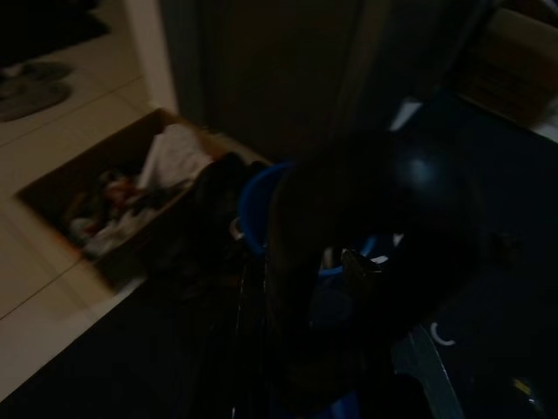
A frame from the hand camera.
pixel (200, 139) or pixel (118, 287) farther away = pixel (200, 139)
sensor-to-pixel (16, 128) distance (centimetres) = 108.9
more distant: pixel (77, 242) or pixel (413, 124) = pixel (413, 124)
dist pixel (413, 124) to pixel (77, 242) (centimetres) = 111.6
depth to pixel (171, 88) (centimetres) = 99.5
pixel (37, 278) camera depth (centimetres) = 83.3
